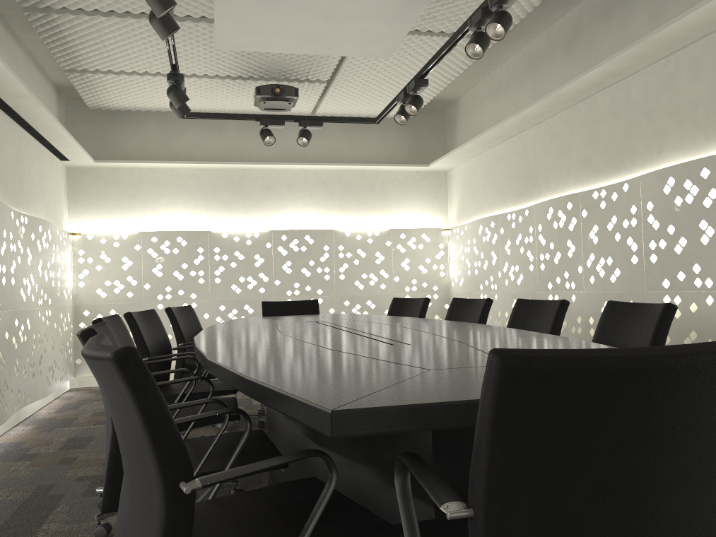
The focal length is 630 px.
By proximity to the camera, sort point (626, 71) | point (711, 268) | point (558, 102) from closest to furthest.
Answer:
point (711, 268), point (626, 71), point (558, 102)

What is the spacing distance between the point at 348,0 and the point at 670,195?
75.5 inches

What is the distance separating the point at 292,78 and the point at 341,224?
5.83ft

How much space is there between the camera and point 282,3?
2887 millimetres

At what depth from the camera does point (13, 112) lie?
4013 millimetres

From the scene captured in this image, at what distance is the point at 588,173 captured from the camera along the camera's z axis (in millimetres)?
4113

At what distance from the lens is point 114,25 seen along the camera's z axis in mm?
3853

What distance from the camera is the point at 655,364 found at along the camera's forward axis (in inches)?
28.7

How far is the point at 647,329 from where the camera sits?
198cm

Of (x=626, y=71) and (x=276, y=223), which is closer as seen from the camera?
(x=626, y=71)

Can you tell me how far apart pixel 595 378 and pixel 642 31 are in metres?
3.47

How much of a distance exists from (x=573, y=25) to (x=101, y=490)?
155 inches

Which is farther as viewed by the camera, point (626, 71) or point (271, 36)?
point (626, 71)

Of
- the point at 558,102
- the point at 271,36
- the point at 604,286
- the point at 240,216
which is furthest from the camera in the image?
the point at 240,216

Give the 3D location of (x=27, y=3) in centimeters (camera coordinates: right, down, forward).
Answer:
(-186, -149, 352)

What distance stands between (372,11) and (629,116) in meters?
1.71

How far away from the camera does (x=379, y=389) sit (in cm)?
108

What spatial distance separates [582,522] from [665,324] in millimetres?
1303

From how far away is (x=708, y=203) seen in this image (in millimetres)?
3124

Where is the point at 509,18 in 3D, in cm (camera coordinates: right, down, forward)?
(64, -106, 267)

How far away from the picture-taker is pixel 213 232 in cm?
590

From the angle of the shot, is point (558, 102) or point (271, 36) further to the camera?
point (558, 102)

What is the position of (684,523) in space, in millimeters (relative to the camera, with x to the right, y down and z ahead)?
(423, 330, 812)
